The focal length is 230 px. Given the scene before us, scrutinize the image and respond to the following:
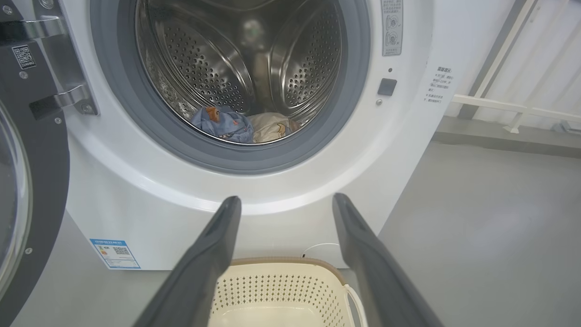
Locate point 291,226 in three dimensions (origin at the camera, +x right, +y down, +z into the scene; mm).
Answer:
(3, 118, 431)

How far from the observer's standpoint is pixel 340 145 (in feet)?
1.161

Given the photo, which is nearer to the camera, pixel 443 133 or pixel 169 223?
pixel 169 223

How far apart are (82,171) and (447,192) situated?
1.008m

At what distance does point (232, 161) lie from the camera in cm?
36.0

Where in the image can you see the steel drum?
(203, 66)

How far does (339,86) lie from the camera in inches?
12.03

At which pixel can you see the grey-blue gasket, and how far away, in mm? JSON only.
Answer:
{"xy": [131, 102], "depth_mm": 284}

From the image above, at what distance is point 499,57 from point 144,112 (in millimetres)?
1532

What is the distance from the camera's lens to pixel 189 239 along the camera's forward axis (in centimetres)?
42.8

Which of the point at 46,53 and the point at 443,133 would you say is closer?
the point at 46,53

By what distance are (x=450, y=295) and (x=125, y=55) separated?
2.475 ft

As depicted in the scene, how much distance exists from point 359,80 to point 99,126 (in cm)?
34.5

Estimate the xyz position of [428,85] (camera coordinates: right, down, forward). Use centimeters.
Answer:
(17.6, -10.0, 28.7)

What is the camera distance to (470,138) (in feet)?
3.831

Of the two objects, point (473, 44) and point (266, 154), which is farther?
point (266, 154)

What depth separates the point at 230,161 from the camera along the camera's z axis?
0.360 metres

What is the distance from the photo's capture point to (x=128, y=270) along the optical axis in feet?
1.655

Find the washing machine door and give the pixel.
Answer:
(19, 184)

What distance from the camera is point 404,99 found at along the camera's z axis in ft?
1.009
